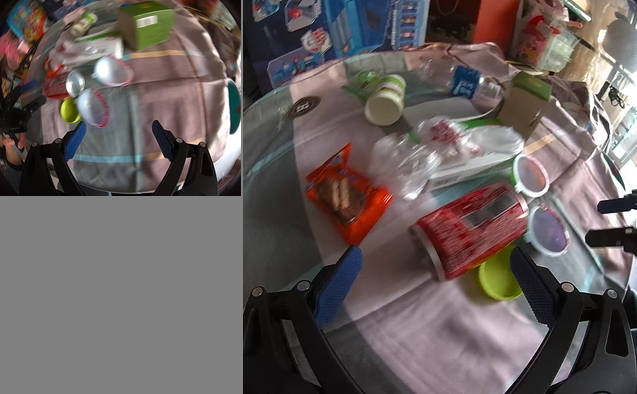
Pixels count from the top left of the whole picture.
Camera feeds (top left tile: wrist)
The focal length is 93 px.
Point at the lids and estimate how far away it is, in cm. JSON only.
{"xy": [93, 108], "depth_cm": 17.9}
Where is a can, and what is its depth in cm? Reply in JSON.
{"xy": [60, 87], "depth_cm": 14.8}
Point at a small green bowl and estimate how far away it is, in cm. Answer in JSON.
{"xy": [67, 111], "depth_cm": 18.9}
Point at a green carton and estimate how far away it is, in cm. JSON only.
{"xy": [147, 22], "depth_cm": 11.3}
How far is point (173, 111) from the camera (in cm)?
14.6
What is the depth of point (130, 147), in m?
0.150
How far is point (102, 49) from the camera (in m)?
0.169
